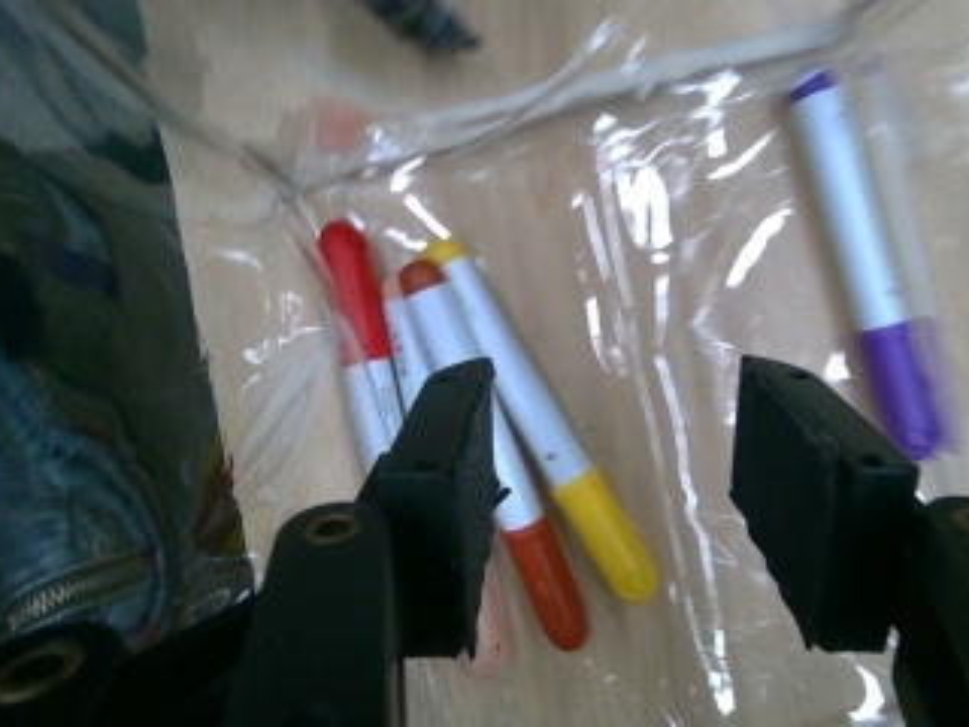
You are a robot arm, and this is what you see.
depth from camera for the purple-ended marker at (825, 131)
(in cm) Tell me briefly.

The z-distance from the camera to the purple-ended marker at (825, 131) is 21.8 cm.

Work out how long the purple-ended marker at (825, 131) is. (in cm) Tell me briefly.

At full length, the purple-ended marker at (825, 131) measures close to 13.4 cm.

